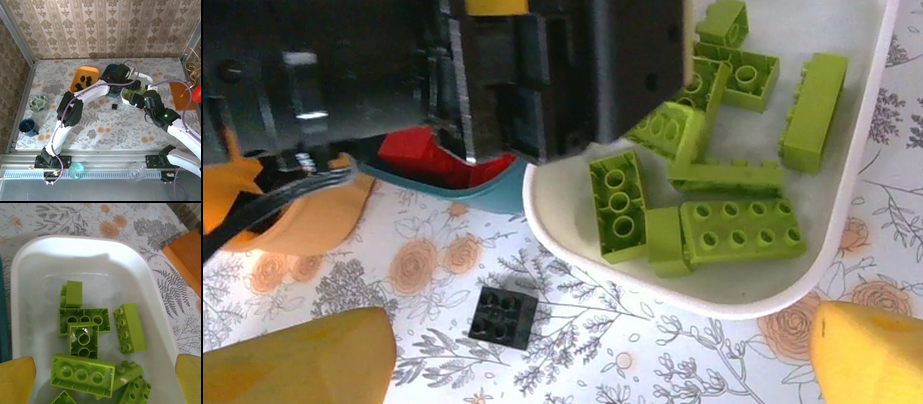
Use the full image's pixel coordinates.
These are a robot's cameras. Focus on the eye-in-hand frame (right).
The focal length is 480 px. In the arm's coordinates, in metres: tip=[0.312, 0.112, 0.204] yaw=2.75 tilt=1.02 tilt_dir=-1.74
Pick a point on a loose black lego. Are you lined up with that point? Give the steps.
Loose black lego: pixel (503, 317)
Going straight down, the gripper lands at: (727, 390)
Offset right in the image ≈ -0.123 m
Offset up in the image ≈ 0.043 m
Image right, in the arm's axes = (cos(yaw), sin(yaw)) = (cos(2.75), sin(2.75)) = (-0.924, 0.382)
Image up, in the arm's axes = (-sin(yaw), cos(yaw)) = (-0.382, -0.924)
Move = offset right · image right + offset up · image up = -0.123 · (-0.924, 0.382) + 0.043 · (-0.382, -0.924) = (0.097, -0.087) m
New position = tip + move = (0.312, 0.112) + (0.097, -0.087) = (0.409, 0.025) m
Length of the move = √(0.097² + (-0.087)²) = 0.130 m
Lined up (within 0.02 m)? 0.130 ≥ 0.02, so no
